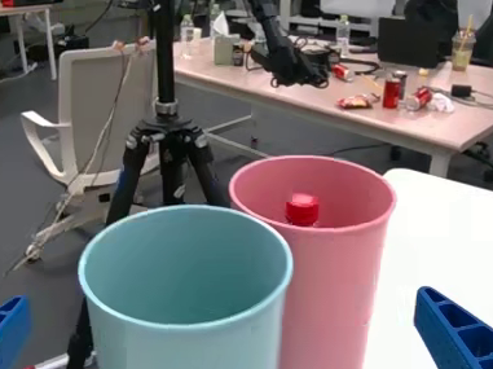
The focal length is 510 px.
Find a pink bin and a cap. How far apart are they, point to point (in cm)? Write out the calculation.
Pink bin: at (328, 311), depth ≈ 47.3 cm
Cap: at (300, 210), depth ≈ 48.8 cm
Difference across the image ≈ 9.6 cm
Depth difference = 48.8 − 47.3 = 1.5 cm
Straight-line distance = √(difference across the image² + depth difference²) = √(9.6² + 1.5²) = 9.7 cm
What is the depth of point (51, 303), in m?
2.04
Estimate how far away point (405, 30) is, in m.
2.30
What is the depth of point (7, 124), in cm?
397.8
